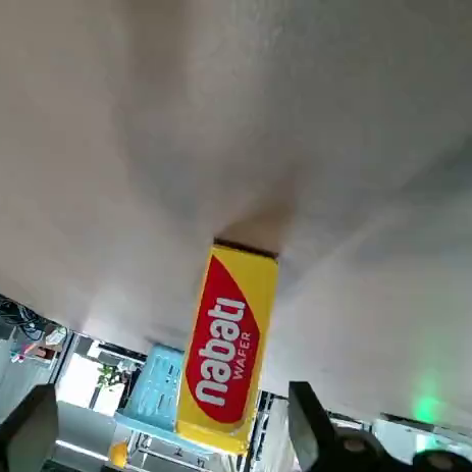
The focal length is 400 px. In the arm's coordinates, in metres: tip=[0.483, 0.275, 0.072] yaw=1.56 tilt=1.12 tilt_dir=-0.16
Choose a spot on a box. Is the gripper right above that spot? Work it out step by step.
Box: at (227, 347)
Going straight down, the gripper lands at: (227, 222)
Error right in the picture ≈ 0.016 m
Error up in the picture ≈ -0.022 m
Picture right, in the arm's axes = (cos(yaw), sin(yaw)) = (cos(1.56), sin(1.56)) = (0.011, 1.000)
Picture up, in the arm's axes = (-sin(yaw), cos(yaw)) = (-1.000, 0.011)
Move = error right · picture right + error up · picture up = 0.016 · (0.011, 1.000) + (-0.022) · (-1.000, 0.011) = (0.022, 0.016) m
Goal = tip + move = (0.483, 0.275) + (0.022, 0.016) = (0.505, 0.291) m
Length of the move = √(0.022² + 0.016²) = 0.027 m
Lined up (within 0.02 m)? 0.027 ≥ 0.02, so no
